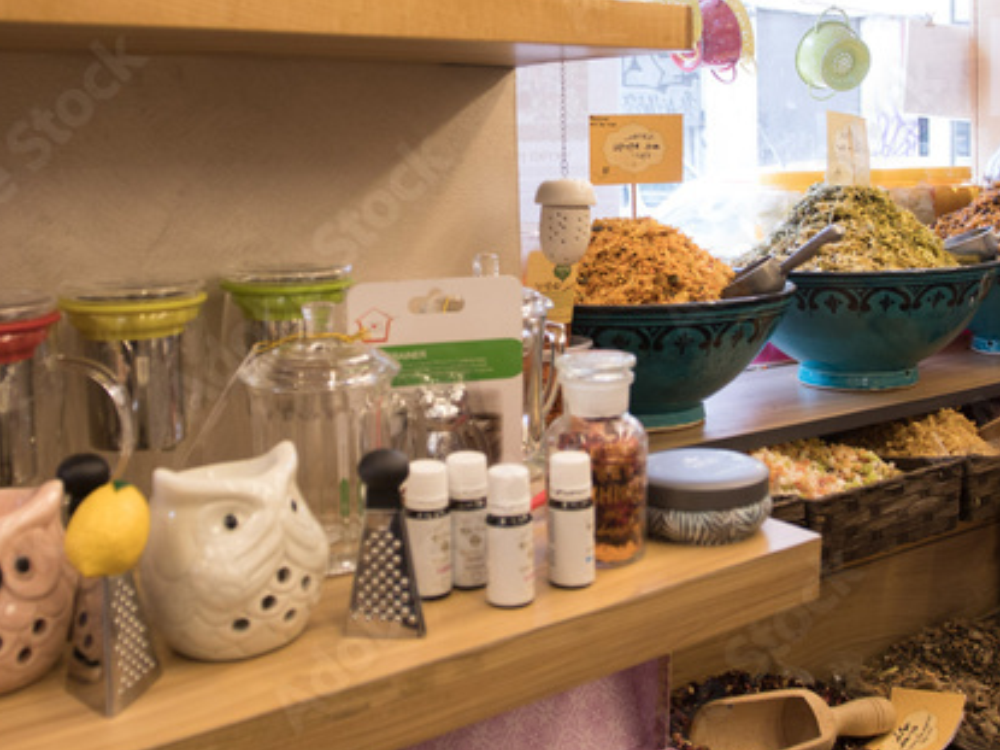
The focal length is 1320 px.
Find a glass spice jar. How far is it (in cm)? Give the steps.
Position in the image: (606, 449)
Edge pixels: (589, 353), (627, 563)
Size in the image = √((627 − 589)² + (563 − 353)²) = 213 px
Real size ≈ 11.2 cm
Depth = focal length × real size ÷ size in the image = 1320 × 11.2 ÷ 213 = 69.4 cm
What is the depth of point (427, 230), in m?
0.815
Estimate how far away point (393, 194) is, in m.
0.801
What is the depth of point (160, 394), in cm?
67.0
